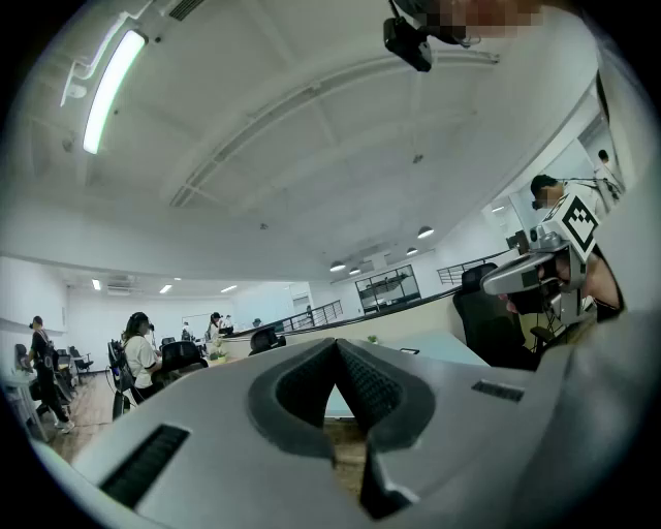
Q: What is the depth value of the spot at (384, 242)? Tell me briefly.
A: The distance between the lens and the spot at (384, 242) is 6.851 m.
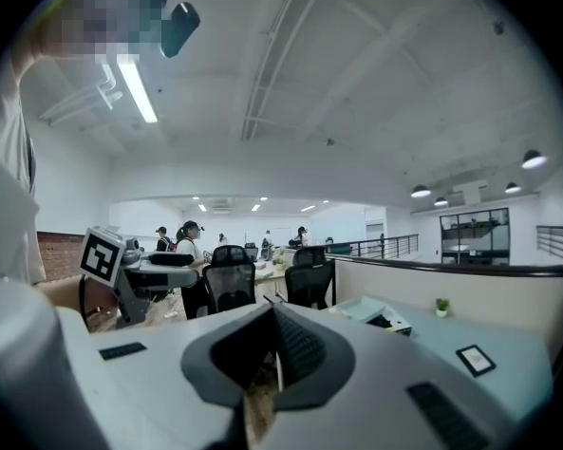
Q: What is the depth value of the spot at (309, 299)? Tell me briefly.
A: The distance between the lens and the spot at (309, 299) is 1.227 m.
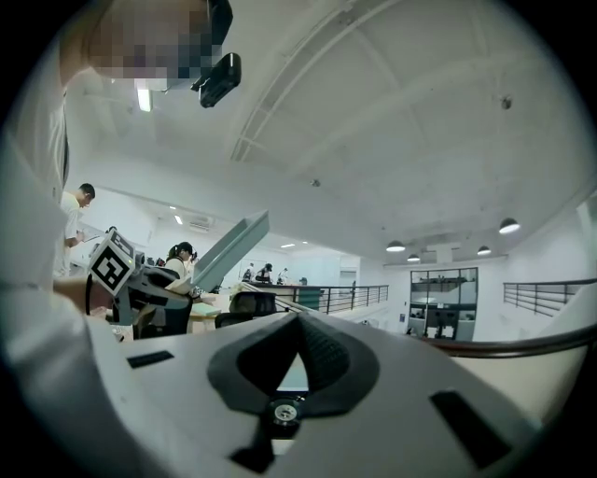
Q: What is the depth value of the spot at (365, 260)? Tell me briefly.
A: The distance between the lens and the spot at (365, 260) is 5.341 m.
